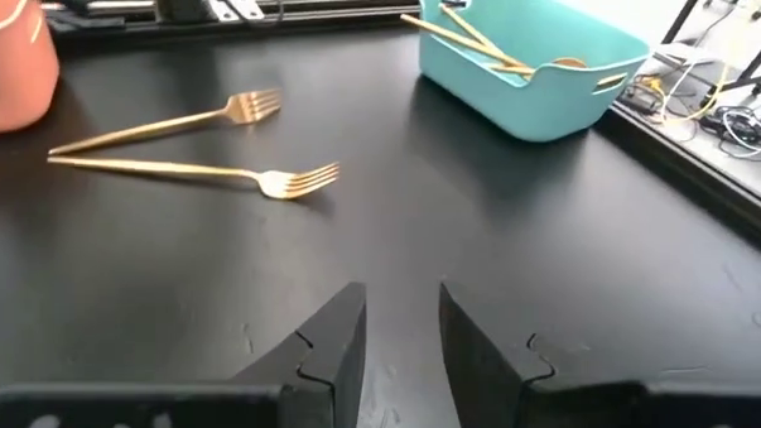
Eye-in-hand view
**Question:** Left/right offset of the gold fork at (x=249, y=107) with respect to the end effector?
**Answer:** 11.4 centimeters left

**Question:** Tell me the up/down offset of the gold fork at (x=249, y=107) relative to the end effector's line of sight in the wrist image.
**Answer:** 2.9 centimeters up

**Question:** Estimate how much forward motion is left before the fingertips come level with the gold fork at (x=249, y=107).
**Answer:** 28.4 centimeters

